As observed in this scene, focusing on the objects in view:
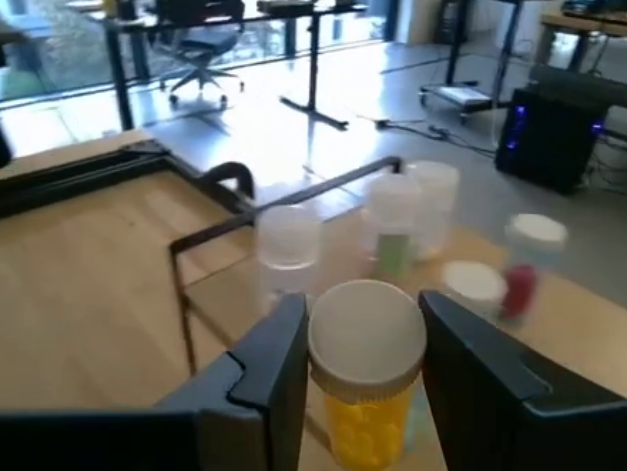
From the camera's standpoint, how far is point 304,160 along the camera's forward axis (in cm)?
275.3

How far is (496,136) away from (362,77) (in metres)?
1.550

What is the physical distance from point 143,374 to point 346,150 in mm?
2613

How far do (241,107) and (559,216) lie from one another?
2282 mm

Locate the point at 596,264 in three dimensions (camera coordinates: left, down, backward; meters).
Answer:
(-1.269, 0.131, -2.037)

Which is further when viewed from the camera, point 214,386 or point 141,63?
point 141,63

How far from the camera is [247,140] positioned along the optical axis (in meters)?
2.960

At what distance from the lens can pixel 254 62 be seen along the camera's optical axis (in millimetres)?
4192

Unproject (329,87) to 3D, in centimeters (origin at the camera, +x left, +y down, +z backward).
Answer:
(-14.2, -127.0, -396.3)

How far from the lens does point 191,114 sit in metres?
3.295

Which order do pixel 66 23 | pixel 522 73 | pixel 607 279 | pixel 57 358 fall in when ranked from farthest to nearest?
1. pixel 522 73
2. pixel 66 23
3. pixel 607 279
4. pixel 57 358

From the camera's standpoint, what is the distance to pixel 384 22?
5138 millimetres

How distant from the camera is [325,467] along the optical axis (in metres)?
0.342

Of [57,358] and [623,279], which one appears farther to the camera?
[623,279]

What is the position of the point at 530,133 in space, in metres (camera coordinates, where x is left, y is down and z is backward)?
(-1.252, -0.587, -2.621)

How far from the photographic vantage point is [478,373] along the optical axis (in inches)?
2.82

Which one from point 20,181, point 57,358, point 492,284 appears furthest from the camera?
point 20,181

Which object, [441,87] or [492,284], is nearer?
[492,284]

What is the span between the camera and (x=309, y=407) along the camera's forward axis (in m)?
0.216

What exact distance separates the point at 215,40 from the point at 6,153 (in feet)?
11.672

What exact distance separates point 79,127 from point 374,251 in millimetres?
3126

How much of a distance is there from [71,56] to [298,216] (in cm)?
378.8

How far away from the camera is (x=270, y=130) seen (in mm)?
3115
